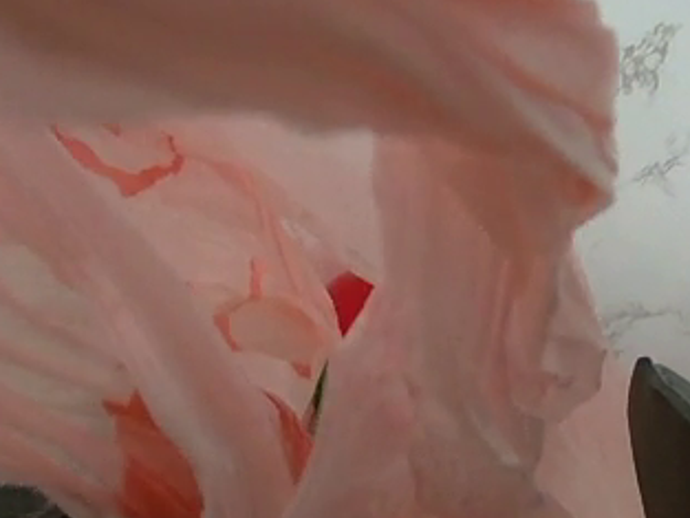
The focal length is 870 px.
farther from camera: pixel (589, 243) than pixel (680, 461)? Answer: yes
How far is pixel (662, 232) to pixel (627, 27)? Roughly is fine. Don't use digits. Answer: thirteen centimetres
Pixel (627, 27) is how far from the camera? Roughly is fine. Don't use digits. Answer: forty-seven centimetres
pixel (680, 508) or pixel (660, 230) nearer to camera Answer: pixel (680, 508)
